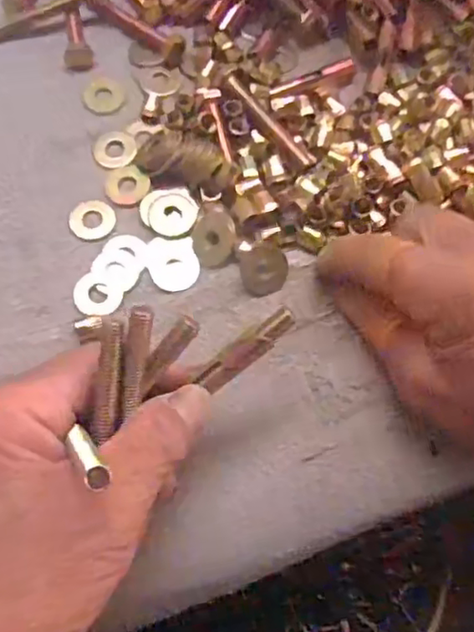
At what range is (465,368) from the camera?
220 mm

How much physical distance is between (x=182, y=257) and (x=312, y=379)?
2.98 inches

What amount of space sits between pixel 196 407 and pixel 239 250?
0.085m

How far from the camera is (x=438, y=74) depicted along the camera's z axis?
31.1 cm

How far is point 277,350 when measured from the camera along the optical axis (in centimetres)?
26.3

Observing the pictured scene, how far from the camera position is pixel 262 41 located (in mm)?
320

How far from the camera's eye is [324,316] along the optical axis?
10.70 inches

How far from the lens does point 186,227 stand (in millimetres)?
282

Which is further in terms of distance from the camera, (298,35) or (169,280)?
(298,35)

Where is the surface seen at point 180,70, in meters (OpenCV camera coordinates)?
(-0.028, -0.120, 0.314)

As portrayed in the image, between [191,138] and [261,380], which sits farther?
[191,138]

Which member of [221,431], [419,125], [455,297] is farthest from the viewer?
[419,125]

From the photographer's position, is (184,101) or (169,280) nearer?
(169,280)

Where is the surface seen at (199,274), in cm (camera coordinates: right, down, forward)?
(-1.6, -1.8, 27.5)

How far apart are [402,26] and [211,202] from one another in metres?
0.140

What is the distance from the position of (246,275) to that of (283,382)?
0.048 m

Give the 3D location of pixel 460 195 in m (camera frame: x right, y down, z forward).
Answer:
(0.097, -0.053, 0.286)

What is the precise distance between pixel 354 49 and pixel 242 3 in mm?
60

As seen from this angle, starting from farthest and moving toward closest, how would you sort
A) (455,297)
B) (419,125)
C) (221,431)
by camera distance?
(419,125)
(221,431)
(455,297)

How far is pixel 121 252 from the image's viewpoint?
27.7 centimetres

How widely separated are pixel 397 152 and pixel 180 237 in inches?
4.05

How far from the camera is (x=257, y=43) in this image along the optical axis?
0.319m

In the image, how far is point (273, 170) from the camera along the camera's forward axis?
0.926 feet
